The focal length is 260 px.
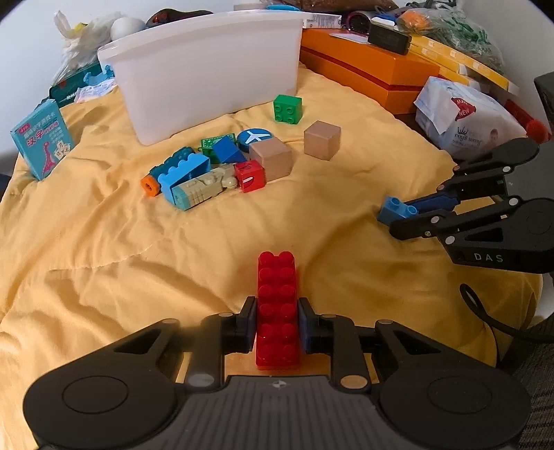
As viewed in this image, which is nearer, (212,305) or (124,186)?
(212,305)

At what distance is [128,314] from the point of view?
14.8 centimetres

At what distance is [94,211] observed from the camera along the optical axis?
0.634 ft

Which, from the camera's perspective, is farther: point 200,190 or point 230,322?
point 200,190

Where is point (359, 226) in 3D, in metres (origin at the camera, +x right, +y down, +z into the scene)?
(0.065, -0.013, 0.192)

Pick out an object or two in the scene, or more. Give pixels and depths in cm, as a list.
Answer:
- red brick (278, 312): 12.9 cm
- small blue brick (395, 211): 17.7 cm
- white bin (208, 69): 23.5 cm

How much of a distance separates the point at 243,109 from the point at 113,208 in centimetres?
20.9

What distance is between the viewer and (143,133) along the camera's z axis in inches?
9.90

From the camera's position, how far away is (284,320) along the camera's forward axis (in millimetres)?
127

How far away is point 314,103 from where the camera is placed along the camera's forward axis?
0.314 metres

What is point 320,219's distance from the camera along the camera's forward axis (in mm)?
196

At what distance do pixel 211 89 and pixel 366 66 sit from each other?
0.239 metres

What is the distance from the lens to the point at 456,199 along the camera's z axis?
16.5 centimetres

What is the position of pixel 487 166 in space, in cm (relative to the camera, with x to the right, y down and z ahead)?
(16.3, -6.0, 14.1)

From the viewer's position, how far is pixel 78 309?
144 mm

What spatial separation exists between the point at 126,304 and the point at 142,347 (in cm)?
9.4

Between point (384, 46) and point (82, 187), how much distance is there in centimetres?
45.9

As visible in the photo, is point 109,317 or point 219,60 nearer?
point 109,317
